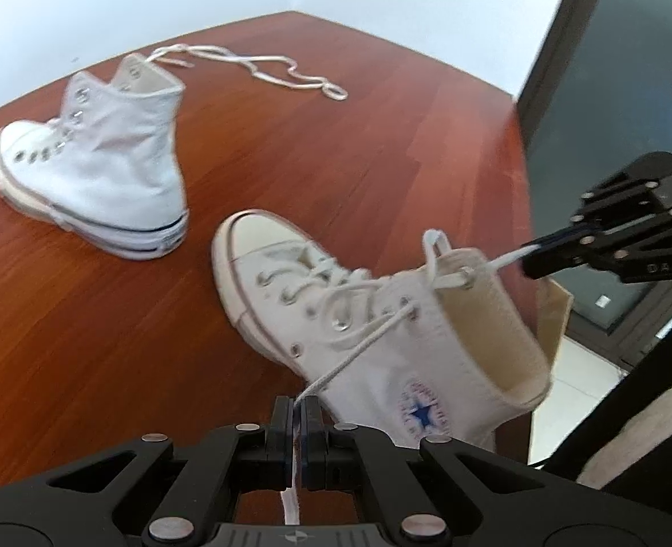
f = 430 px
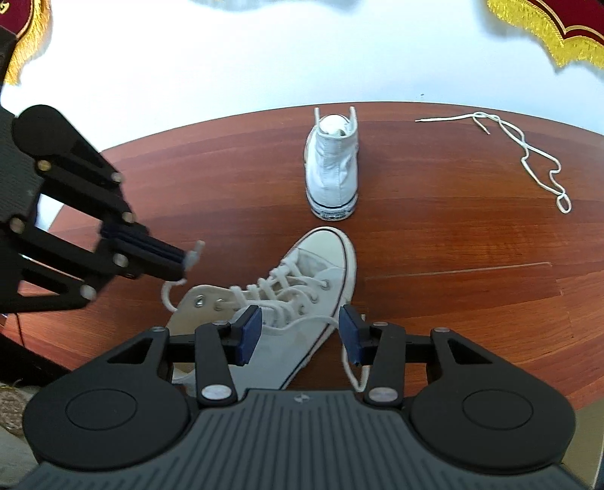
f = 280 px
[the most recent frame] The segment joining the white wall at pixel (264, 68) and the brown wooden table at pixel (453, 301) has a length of 610 mm.
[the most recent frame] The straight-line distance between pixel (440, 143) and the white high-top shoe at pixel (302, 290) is 428 mm.
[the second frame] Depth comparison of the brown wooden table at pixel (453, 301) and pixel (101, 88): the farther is pixel (101, 88).
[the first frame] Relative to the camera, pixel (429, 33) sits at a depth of 1041 mm.
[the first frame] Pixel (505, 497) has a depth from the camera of 65 mm.
